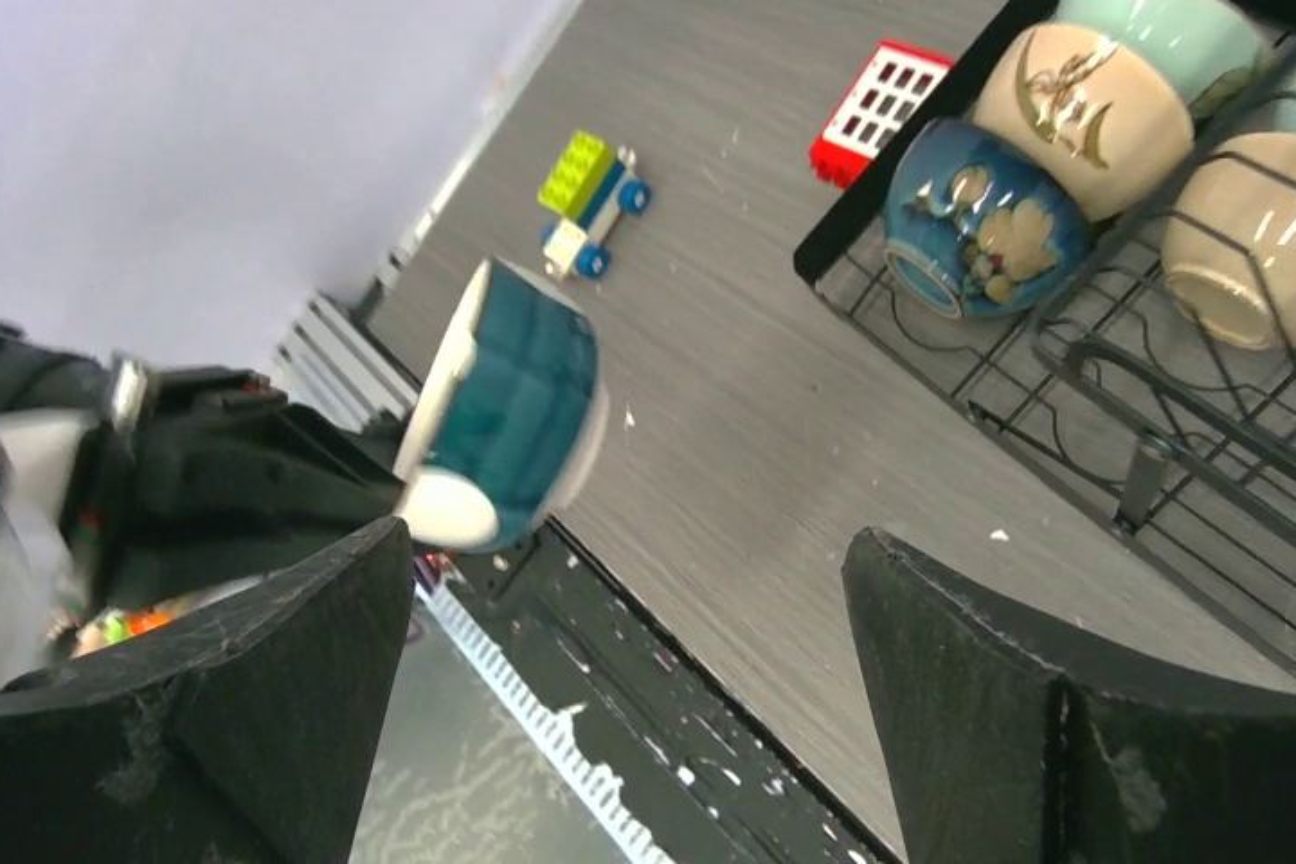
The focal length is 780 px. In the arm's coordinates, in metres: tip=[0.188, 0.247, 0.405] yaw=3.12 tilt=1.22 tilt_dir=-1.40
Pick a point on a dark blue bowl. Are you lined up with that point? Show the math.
Dark blue bowl: at (987, 233)
Spot straight below the gripper: (929, 634)
Gap right in the image ≈ 0.067 m
Gap up in the image ≈ 0.192 m
Image right, in the arm's axes = (cos(yaw), sin(yaw)) = (cos(3.12), sin(3.12)) = (-1.000, 0.022)
Image up, in the arm's axes = (-sin(yaw), cos(yaw)) = (-0.022, -1.000)
Move = gap right × image right + gap up × image up = 0.067 × (-1.000, 0.022) + 0.192 × (-0.022, -1.000) = (-0.071, -0.191) m
Goal = tip + move = (0.188, 0.247) + (-0.071, -0.191) = (0.117, 0.056) m
Distance to move = √((-0.071)² + (-0.191)²) = 0.204 m
Lined up (within 0.02 m)? 0.204 ≥ 0.02, so no
